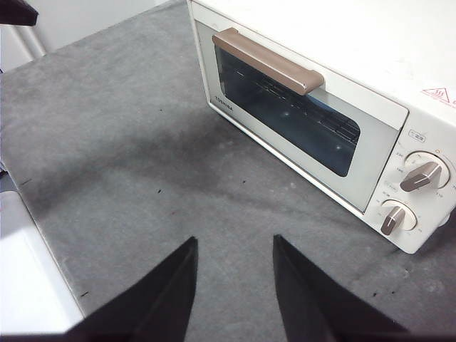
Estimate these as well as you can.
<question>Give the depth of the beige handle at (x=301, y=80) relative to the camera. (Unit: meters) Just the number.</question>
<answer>0.292</answer>
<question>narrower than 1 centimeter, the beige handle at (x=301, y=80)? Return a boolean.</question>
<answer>false</answer>
